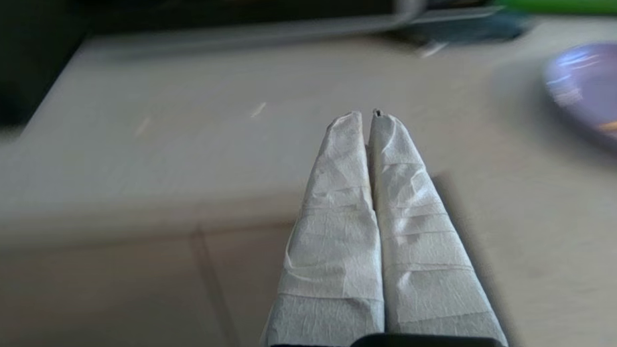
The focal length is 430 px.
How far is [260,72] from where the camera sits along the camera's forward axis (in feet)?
1.579

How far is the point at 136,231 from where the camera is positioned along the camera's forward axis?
13.81 inches

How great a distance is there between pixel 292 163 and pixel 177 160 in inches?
4.02

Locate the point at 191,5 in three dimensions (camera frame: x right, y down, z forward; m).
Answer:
(-0.126, -0.181, 0.459)

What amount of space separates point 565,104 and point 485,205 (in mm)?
167

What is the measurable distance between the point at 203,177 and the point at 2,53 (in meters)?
0.372

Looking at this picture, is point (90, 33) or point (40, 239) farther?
point (90, 33)

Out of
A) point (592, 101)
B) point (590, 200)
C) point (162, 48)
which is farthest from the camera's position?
point (162, 48)

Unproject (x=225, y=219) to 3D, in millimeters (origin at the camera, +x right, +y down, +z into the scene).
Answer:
(-66, 36, 351)

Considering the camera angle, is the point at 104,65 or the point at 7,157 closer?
the point at 7,157

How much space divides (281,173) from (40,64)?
1.150 feet

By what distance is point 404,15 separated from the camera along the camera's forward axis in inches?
19.26

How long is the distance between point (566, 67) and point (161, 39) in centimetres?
43.0

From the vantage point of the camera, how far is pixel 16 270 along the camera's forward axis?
35.8cm

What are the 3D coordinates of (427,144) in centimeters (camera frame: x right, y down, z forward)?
(10.6, -2.6, 38.1)

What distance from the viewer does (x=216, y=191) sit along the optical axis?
1.158ft

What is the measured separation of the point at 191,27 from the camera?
47.5cm

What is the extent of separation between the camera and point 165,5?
45.7cm

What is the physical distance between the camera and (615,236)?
30.0cm

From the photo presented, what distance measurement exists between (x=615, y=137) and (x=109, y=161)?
43.6 cm

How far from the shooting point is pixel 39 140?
411mm

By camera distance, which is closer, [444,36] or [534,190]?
[534,190]

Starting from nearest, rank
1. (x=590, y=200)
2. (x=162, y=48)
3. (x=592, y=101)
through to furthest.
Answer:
(x=590, y=200) < (x=592, y=101) < (x=162, y=48)
